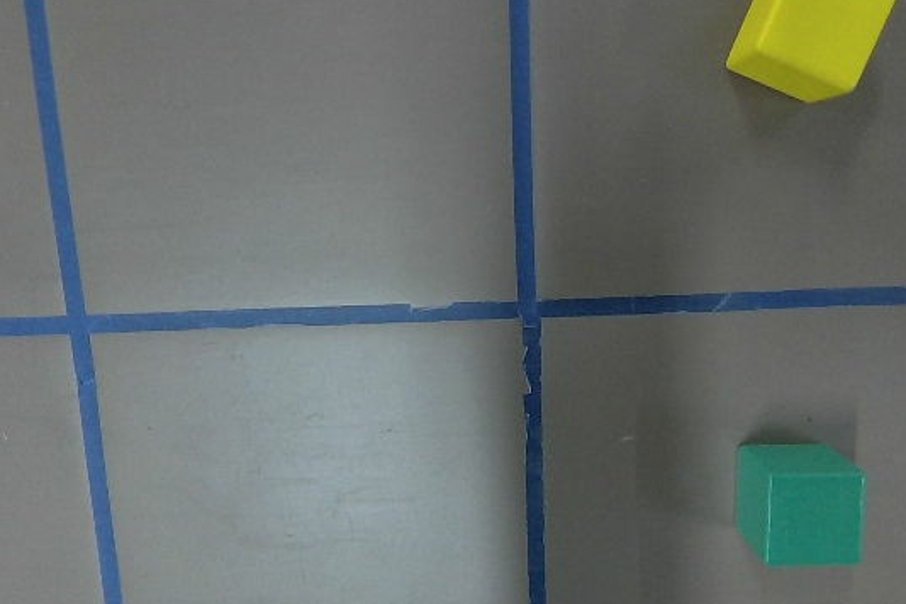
Judging by eye, the green block near (798, 489) is 15.4 inches from the camera.
For the green block near (798, 489), the width is 2.6 inches.
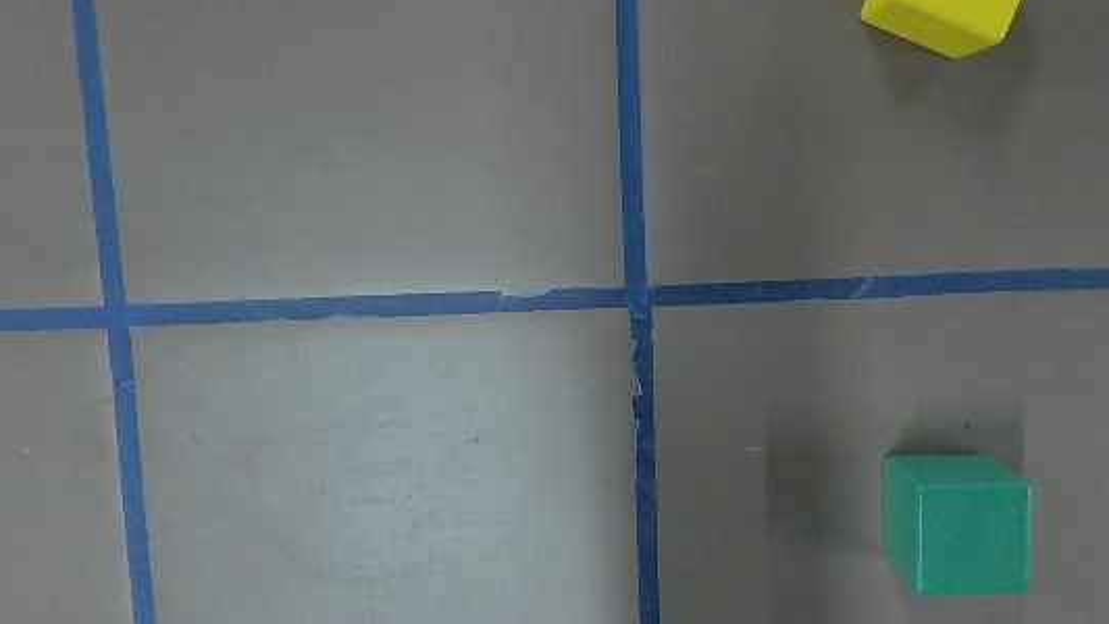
Judging by eye, the green block near (958, 508) is 16.1 inches from the camera.
